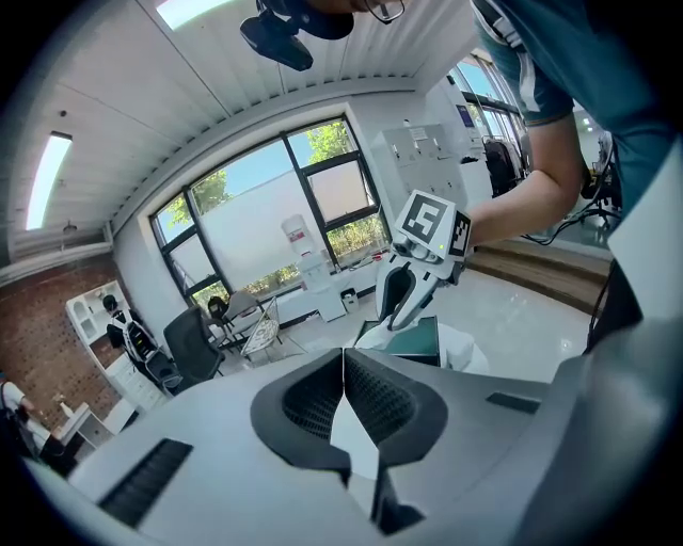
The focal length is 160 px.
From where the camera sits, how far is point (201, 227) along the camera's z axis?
2.134m

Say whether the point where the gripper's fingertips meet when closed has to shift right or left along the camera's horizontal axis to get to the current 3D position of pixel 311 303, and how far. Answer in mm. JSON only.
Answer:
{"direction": "left", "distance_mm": 467}

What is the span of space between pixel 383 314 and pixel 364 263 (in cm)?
228.5

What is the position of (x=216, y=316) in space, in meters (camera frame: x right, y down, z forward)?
(-2.062, 0.751, 2.208)

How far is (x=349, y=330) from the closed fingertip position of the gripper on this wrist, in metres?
1.899

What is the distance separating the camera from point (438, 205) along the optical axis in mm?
176

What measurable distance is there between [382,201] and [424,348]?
96.55 inches

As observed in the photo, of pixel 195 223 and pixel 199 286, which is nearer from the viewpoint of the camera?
pixel 195 223

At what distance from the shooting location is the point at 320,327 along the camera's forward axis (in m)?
2.119

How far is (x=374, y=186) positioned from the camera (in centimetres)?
241.5

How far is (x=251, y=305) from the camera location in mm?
2131

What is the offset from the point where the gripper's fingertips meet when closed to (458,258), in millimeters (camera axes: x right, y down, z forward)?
(149, -70, 79)

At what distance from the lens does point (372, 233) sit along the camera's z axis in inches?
106.10

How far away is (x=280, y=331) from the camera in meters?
2.336

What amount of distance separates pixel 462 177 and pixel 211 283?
4327 mm

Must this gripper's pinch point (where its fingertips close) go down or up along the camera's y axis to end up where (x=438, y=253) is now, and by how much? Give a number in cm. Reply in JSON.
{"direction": "up", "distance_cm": 7.4}

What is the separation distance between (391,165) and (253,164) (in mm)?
2049

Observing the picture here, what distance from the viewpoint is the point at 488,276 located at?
1.693m

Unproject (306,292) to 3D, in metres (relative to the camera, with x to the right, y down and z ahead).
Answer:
(-0.514, 0.327, 2.334)

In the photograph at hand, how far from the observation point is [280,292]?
2585 millimetres

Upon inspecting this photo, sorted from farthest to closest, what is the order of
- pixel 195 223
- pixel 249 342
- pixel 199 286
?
pixel 199 286, pixel 195 223, pixel 249 342

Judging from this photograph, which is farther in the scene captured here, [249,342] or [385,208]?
[385,208]

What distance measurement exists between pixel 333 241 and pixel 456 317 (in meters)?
2.015

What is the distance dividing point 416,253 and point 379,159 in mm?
2263

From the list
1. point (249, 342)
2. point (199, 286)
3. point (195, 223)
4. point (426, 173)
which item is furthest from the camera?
point (199, 286)

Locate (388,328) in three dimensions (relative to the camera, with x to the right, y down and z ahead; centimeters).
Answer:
(7.1, 8.8, 22.9)

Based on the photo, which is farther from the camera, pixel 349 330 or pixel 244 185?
pixel 244 185
